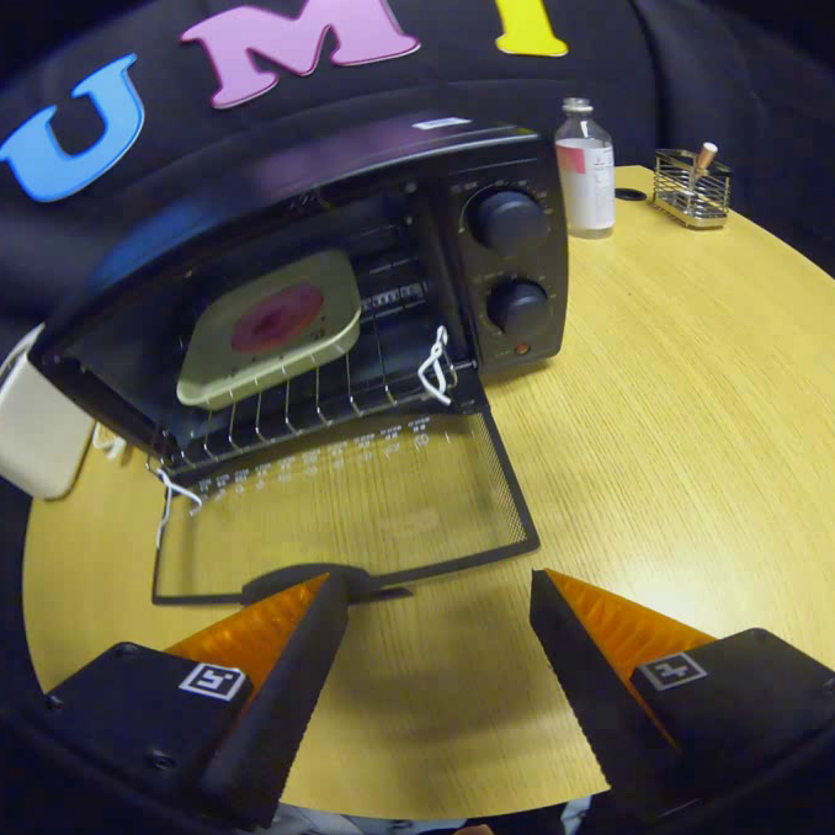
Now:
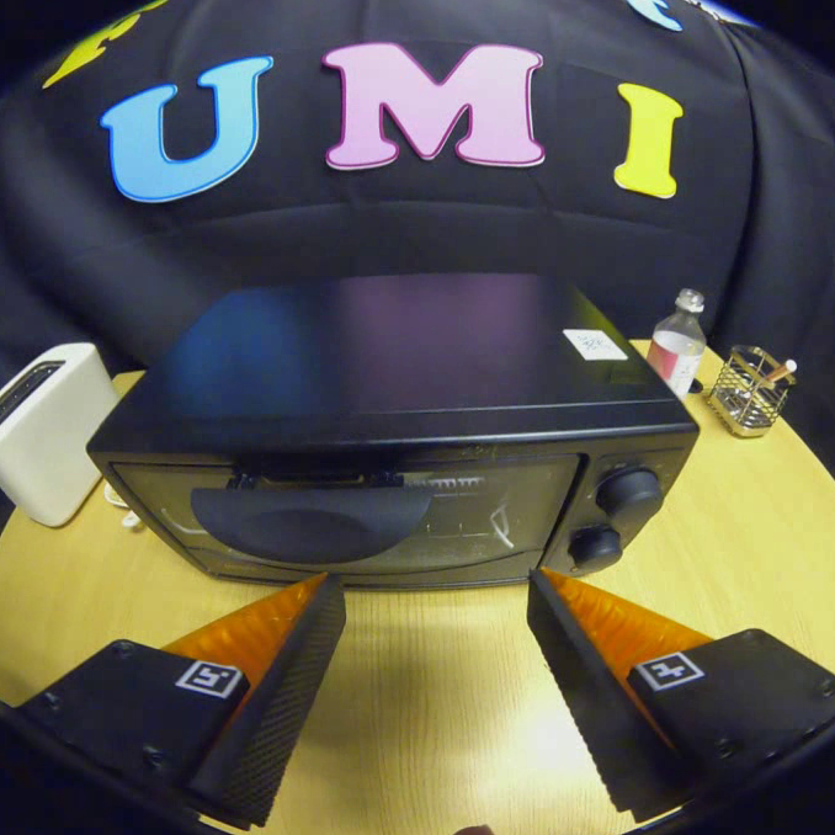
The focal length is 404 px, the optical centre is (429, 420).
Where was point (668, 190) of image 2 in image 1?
[559, 49]
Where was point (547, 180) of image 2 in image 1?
[430, 60]
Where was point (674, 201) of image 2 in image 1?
[569, 57]
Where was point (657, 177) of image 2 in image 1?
[543, 41]
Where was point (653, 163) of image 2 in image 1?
[534, 31]
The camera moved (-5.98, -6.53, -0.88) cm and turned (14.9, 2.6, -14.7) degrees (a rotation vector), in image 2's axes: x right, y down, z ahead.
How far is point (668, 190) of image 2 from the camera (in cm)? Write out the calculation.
Match in image 1: (559, 49)
Lens distortion: too large to triangulate
Depth by eye: about 54.6 cm
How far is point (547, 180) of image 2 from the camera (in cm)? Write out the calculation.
Match in image 1: (430, 60)
Lens distortion: too large to triangulate
Depth by eye: about 53.5 cm
